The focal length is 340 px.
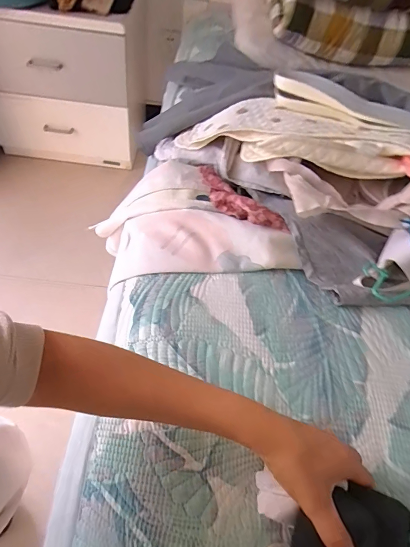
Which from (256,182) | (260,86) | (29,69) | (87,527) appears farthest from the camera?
(29,69)

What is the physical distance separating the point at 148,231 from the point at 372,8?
2.450 feet

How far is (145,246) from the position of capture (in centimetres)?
54.2

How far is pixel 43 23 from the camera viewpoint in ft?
3.607

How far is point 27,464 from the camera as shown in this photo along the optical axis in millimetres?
395

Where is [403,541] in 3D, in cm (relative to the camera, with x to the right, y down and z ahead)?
(17.4, 24.0, 29.0)

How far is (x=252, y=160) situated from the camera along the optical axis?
542mm

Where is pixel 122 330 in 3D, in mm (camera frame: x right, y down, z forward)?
(-116, 82, 450)

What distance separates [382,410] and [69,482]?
37.1 centimetres

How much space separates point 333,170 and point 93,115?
1.032 meters

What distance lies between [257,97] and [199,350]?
0.458 meters

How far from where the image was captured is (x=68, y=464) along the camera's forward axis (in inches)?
13.91

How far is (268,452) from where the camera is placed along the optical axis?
0.895 ft

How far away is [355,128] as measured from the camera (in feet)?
1.892

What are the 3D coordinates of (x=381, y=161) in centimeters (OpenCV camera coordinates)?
(22.7, -14.1, 48.1)

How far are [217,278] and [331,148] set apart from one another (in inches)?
8.84

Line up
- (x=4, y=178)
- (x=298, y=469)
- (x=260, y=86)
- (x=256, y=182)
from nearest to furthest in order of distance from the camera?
(x=298, y=469) < (x=256, y=182) < (x=260, y=86) < (x=4, y=178)

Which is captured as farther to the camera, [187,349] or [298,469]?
[187,349]

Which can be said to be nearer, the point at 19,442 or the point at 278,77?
the point at 19,442

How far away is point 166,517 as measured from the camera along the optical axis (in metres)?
0.302

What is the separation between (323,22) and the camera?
855 millimetres

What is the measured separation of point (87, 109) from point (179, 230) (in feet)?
3.054
